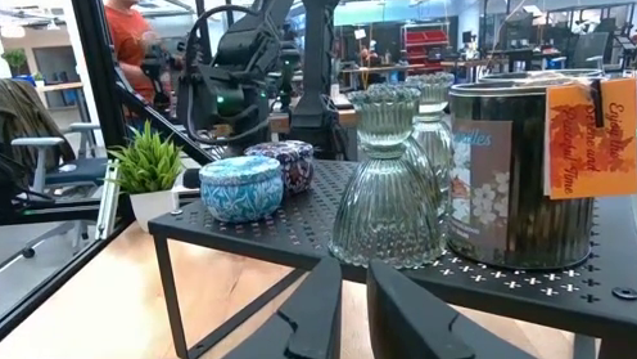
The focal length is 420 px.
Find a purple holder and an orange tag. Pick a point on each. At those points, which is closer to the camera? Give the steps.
Purple holder: pixel (292, 152), depth ≈ 34.0 cm
Orange tag: pixel (592, 156), depth ≈ 18.2 cm
Depths: 18.2 < 34.0
Closer to the camera: orange tag
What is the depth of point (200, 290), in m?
0.490
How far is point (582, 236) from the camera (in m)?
0.213
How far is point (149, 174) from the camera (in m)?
0.644
